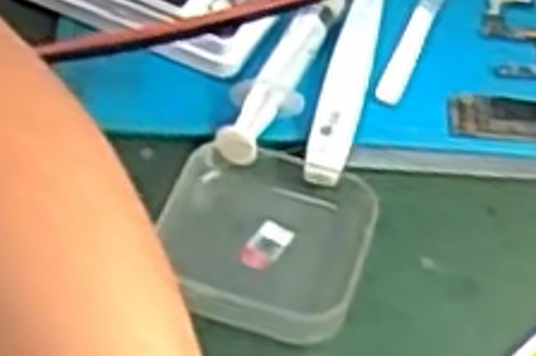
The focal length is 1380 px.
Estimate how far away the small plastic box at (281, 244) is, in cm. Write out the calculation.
Edge pixels: (161, 210), (363, 271)
Actual size ≈ 6.6 cm
Apparent size = √((363 − 161)² + (271 − 210)²) = 211 px
Distance from the camera = focal length × actual size ÷ apparent size = 1380 × 6.6 ÷ 211 = 43.2 cm
